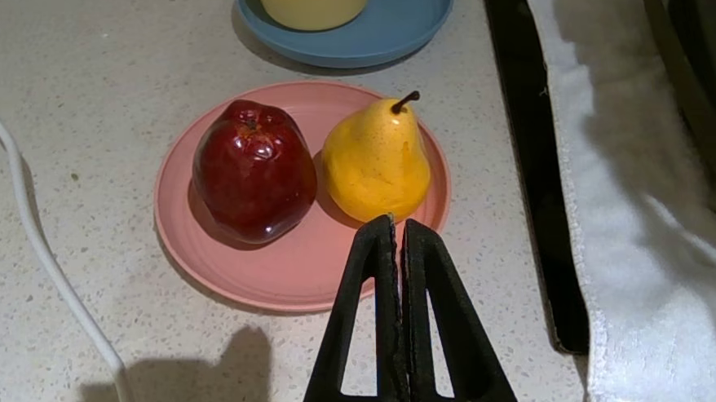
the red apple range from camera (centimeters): 29.8
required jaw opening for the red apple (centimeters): 7.6
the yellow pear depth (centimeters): 31.6
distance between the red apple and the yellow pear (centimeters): 7.3
